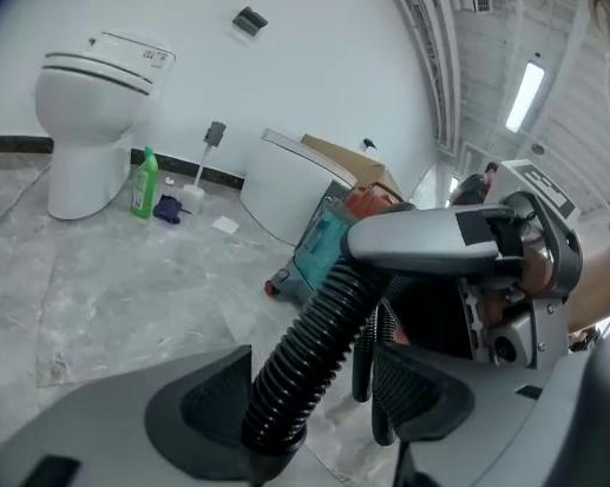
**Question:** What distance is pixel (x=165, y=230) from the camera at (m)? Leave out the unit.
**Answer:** 0.53

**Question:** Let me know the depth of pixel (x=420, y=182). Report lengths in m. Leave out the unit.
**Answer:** 3.82

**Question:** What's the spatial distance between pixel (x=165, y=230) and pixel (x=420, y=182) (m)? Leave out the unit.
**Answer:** 4.88

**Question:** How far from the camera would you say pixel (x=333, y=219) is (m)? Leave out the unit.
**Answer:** 0.48

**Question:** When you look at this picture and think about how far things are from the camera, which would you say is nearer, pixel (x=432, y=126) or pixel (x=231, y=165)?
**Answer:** pixel (x=231, y=165)

